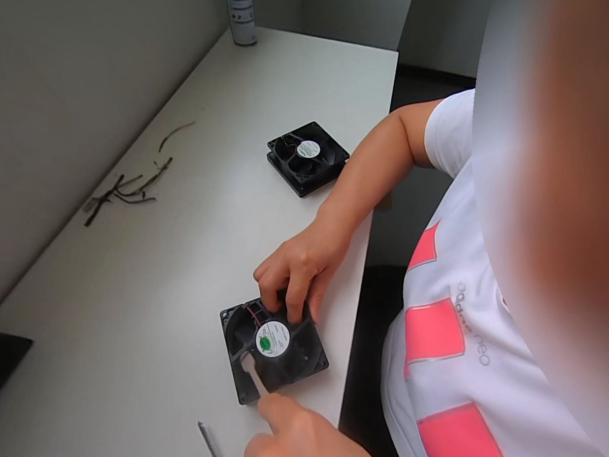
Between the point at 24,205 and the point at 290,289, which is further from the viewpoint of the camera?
the point at 24,205

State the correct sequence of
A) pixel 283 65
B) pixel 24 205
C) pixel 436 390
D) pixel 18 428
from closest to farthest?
pixel 436 390, pixel 18 428, pixel 24 205, pixel 283 65

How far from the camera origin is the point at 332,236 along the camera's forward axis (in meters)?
0.320

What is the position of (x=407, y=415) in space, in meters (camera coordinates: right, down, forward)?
(0.141, 0.256, 0.372)

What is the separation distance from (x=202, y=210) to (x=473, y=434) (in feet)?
1.263

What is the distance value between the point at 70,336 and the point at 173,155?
27.7 centimetres

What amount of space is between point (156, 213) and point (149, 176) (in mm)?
70

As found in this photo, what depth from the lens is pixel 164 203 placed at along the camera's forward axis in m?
0.396

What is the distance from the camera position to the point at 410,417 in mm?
368

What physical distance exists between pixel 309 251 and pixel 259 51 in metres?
0.582

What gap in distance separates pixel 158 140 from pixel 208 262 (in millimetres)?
224

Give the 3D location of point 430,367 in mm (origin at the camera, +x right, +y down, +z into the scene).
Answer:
(120, 132, 258)

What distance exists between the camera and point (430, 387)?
24.7 cm

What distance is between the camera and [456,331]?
25.4cm

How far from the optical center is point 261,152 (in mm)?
463

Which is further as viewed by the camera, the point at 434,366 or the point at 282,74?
the point at 282,74

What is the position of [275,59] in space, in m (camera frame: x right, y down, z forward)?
(-0.073, -0.427, 0.689)

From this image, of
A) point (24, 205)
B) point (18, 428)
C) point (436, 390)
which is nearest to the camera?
point (436, 390)

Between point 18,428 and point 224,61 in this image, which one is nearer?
point 18,428

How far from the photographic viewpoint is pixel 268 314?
303 mm

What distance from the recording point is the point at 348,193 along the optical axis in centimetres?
34.9

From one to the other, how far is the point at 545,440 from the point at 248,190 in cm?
39.5

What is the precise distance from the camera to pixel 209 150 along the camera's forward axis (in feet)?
1.491
